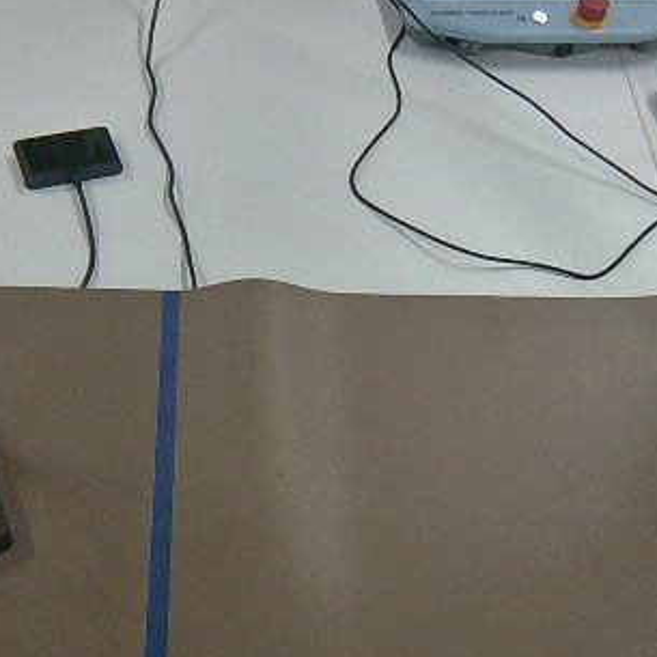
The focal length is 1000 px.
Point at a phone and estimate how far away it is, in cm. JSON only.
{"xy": [70, 158], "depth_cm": 77.6}
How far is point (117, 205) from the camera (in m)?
0.774
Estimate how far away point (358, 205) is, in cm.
81.4
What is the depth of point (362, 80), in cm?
90.2
